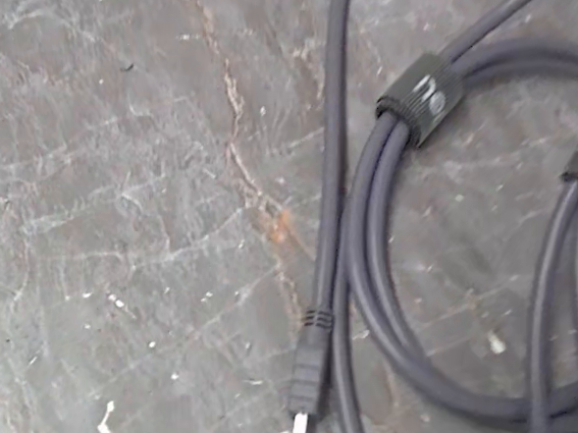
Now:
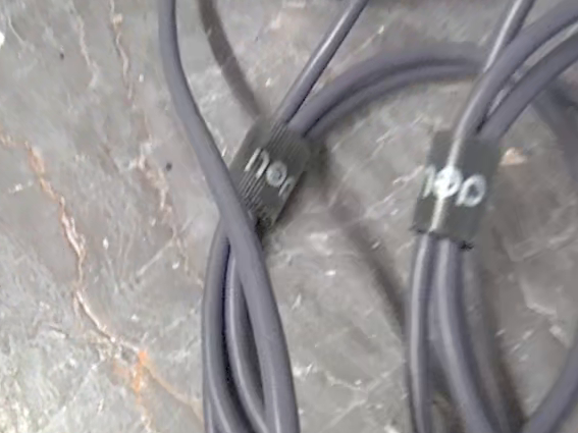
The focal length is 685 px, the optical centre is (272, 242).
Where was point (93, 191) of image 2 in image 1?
[256, 63]
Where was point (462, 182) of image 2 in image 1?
out of view
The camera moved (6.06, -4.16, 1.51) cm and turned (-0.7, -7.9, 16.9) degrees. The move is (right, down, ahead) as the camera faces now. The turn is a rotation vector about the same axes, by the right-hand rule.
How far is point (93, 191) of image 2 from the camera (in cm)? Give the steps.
Match in image 1: (256, 63)
Lens distortion: small, but non-square pixels can throw off triangulation
Depth ≈ 19.8 cm
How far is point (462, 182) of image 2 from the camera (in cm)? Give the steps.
Match in image 1: out of view, so can't triangulate
Depth ≈ 14.2 cm
